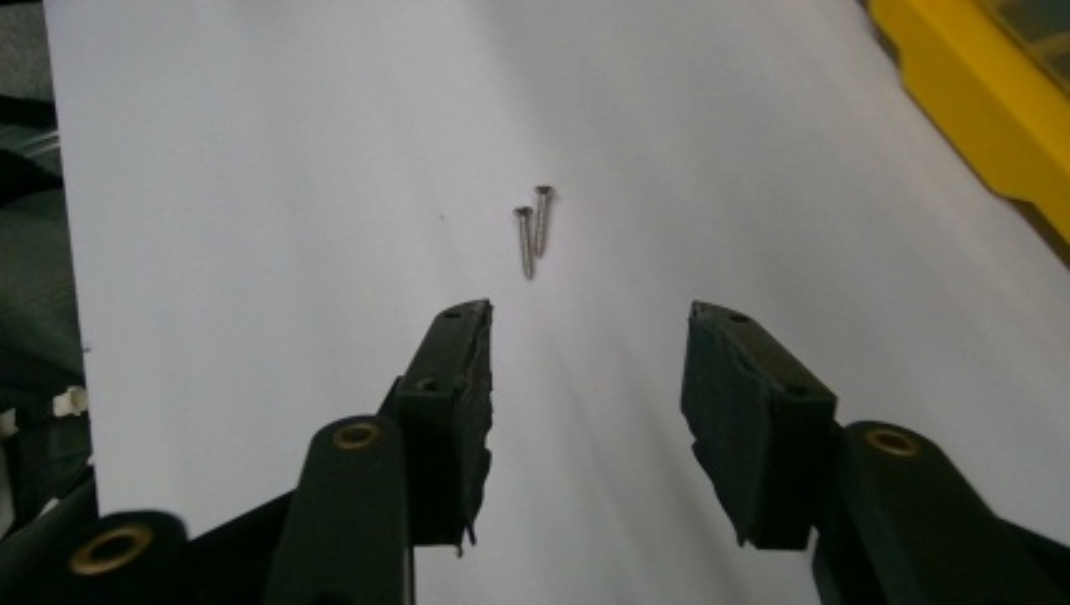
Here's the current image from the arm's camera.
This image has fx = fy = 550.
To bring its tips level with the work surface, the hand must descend 0.06 meters.
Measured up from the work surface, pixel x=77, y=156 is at 0.00 meters.
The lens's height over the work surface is 0.16 meters.
